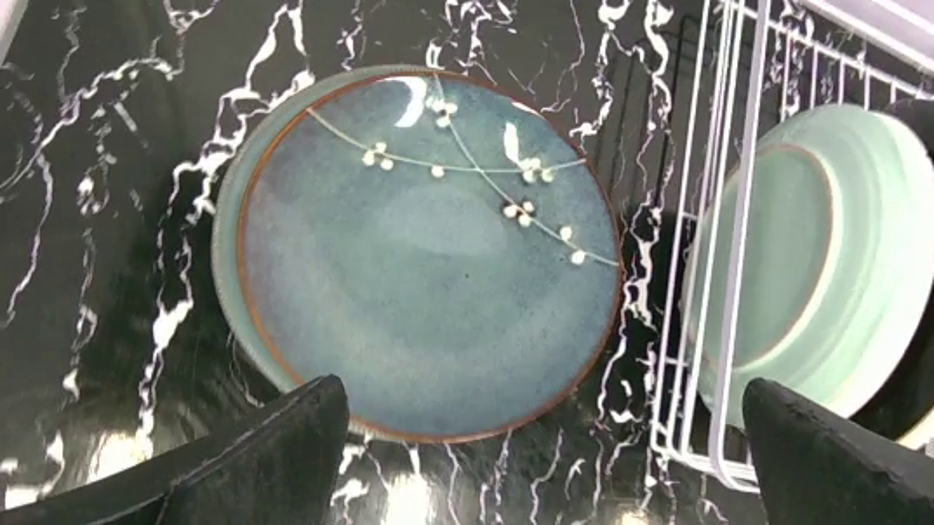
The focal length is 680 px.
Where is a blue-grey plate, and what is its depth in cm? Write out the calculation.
Location: (414, 235)
Edges: (239, 159), (599, 351)
Size in the image = √((599 - 239)² + (351 - 159)²) = 408 px
Actual size ≈ 22.2 cm
Distance = focal length × actual size / size in the image = 680 × 22.2 / 408 = 37.0 cm
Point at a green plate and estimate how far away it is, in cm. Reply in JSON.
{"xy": [840, 259], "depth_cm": 33.8}
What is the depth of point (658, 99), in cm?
52.5
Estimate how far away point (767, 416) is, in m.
0.137
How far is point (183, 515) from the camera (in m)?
0.083
